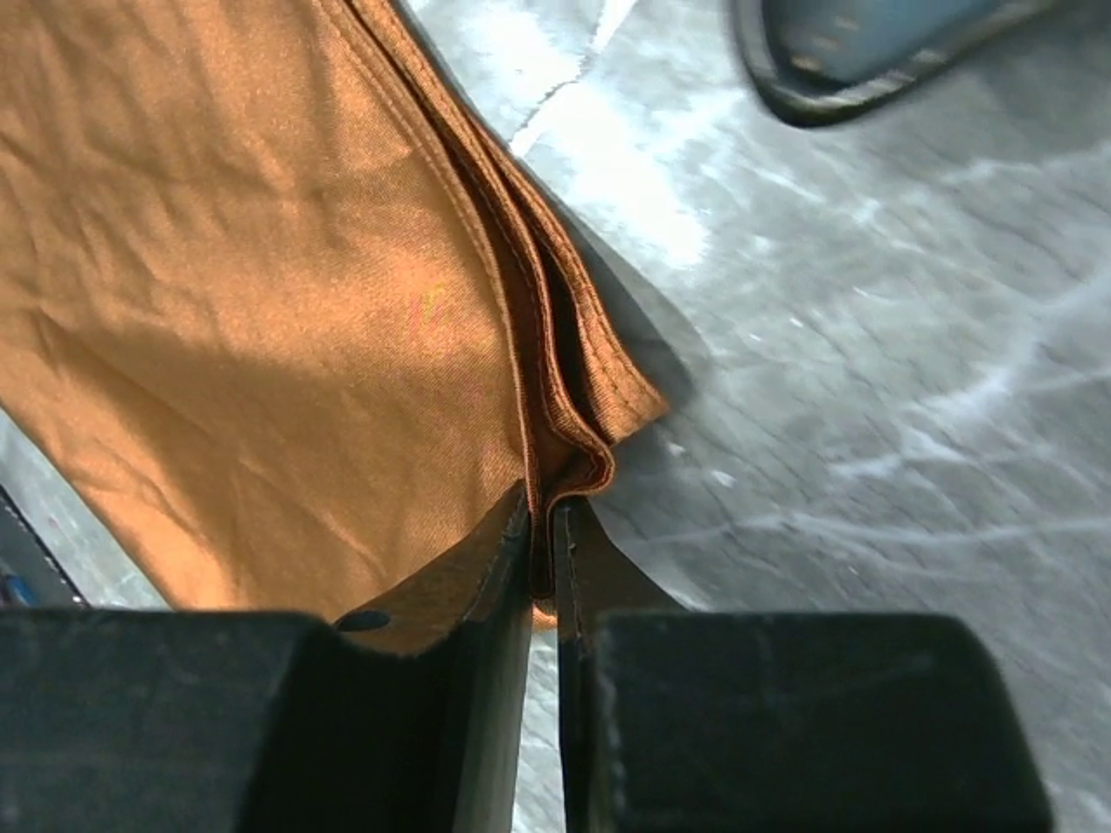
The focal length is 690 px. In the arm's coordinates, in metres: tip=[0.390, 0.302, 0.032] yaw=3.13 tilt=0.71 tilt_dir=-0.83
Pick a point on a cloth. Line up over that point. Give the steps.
Cloth: pixel (302, 320)
Spot straight below the gripper: (544, 497)
Offset right in the image ≈ -0.081 m
Offset up in the image ≈ 0.028 m
Image right, in the arm's axes = (cos(yaw), sin(yaw)) = (cos(3.13), sin(3.13)) = (-1.000, 0.012)
Image up, in the arm's axes = (-sin(yaw), cos(yaw)) = (-0.012, -1.000)
Move = offset right × image right + offset up × image up = -0.081 × (-1.000, 0.012) + 0.028 × (-0.012, -1.000) = (0.081, -0.029) m
Target = tip + move = (0.390, 0.302) + (0.081, -0.029) = (0.471, 0.273) m
Distance to move = √(0.081² + (-0.029)²) = 0.086 m
Lined up before the move (within 0.02 m)? 0.086 ≥ 0.02, so no
